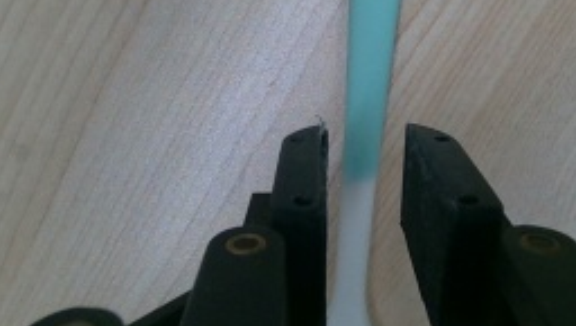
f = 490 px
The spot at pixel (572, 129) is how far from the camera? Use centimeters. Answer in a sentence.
Measured from the camera, the spot at pixel (572, 129) is 12.6 cm away.

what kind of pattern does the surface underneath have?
wood grain lines

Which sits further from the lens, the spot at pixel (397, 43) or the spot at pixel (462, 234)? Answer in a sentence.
Of the spot at pixel (462, 234) and the spot at pixel (397, 43), the camera is farther from the spot at pixel (397, 43).

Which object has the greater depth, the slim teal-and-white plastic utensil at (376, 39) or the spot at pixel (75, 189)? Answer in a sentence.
From the camera's viewpoint, the farther of the slim teal-and-white plastic utensil at (376, 39) and the spot at pixel (75, 189) is the spot at pixel (75, 189).

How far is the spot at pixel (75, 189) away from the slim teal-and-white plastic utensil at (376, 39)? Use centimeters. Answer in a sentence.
The slim teal-and-white plastic utensil at (376, 39) lies at a distance from the spot at pixel (75, 189) of about 10.1 cm.

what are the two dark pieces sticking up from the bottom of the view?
they look like the black fingers of the gripper.

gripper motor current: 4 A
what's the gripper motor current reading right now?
the gripper motor current is 4 A.

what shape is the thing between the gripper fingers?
long and thin

